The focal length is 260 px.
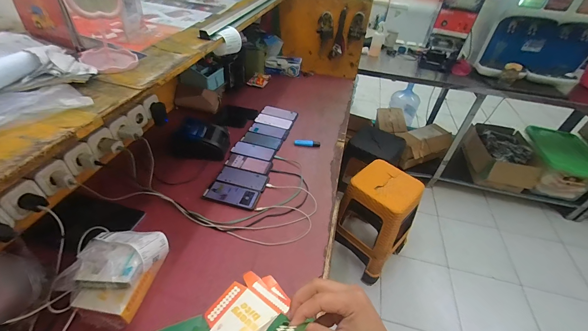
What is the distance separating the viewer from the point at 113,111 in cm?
44.0

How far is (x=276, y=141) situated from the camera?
1092 mm

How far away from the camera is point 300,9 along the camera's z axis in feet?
4.669

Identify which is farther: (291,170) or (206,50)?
(291,170)

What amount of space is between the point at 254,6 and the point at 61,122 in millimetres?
837

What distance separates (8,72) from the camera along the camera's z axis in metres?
0.395

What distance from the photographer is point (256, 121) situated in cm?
121.4

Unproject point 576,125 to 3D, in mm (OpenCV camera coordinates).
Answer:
(2084, -297, 1951)

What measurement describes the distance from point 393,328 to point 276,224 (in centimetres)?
112.4

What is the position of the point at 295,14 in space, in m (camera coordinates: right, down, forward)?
(0.008, -0.824, 1.446)

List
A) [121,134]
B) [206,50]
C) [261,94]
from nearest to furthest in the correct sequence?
1. [206,50]
2. [121,134]
3. [261,94]

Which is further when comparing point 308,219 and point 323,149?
point 323,149

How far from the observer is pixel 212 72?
126.8cm

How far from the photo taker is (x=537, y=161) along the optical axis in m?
1.894

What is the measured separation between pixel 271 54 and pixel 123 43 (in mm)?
1076

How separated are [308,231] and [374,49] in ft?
5.134

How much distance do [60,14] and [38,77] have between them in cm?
21.0

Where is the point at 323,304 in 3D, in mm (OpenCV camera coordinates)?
(29, 136, 260)

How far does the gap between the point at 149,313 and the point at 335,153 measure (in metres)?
0.780

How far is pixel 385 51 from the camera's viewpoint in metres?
2.059

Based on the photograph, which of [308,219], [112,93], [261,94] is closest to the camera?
[112,93]

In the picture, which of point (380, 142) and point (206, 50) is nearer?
point (206, 50)

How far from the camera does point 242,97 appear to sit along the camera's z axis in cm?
140.6
